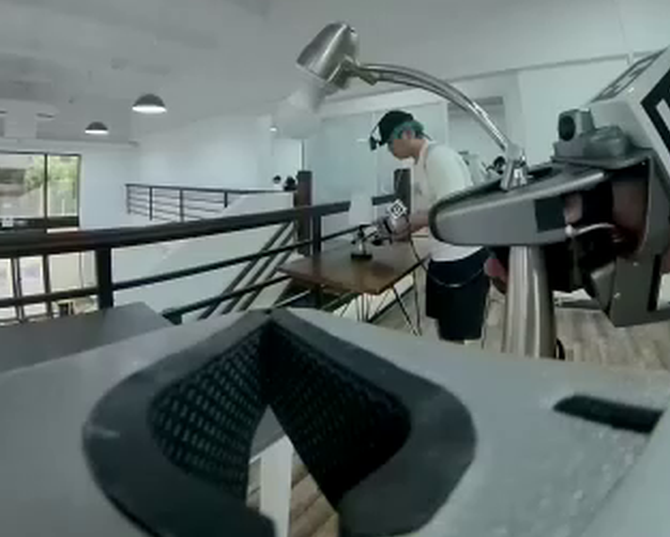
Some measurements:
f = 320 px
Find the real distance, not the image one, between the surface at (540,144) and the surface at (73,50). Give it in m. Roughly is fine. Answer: Roughly 6.79 meters.
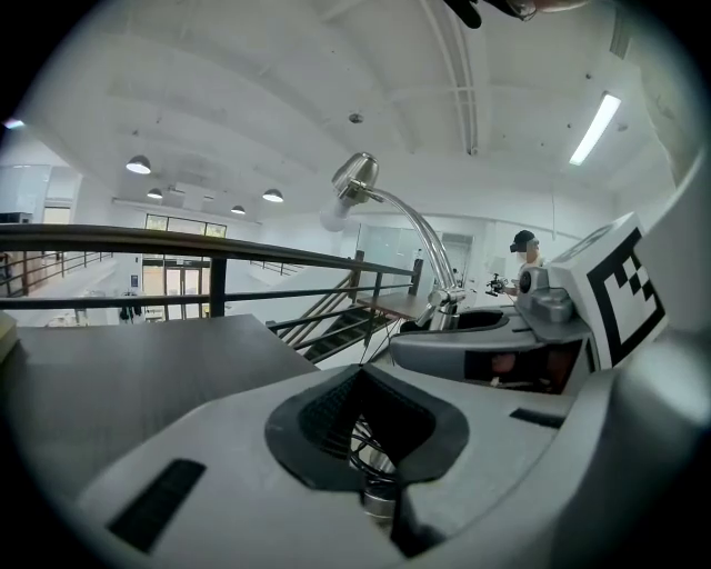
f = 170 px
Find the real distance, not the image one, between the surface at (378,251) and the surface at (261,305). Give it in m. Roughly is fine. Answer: Roughly 4.16 meters.
